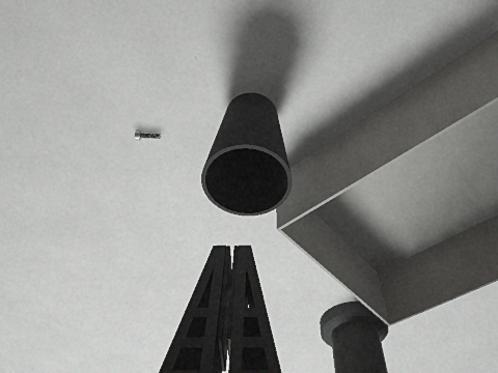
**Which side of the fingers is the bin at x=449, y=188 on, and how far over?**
7.7 in right to line up with the bin.

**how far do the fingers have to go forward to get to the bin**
Around 9.9 in forward.

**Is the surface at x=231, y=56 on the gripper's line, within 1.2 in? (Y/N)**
N

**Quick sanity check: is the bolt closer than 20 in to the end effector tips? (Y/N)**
Y

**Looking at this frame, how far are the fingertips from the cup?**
I'd put it at 9.5 in.

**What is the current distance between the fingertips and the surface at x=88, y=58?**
Roughly 11.7 in.

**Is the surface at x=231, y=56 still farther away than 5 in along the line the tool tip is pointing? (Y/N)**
Y

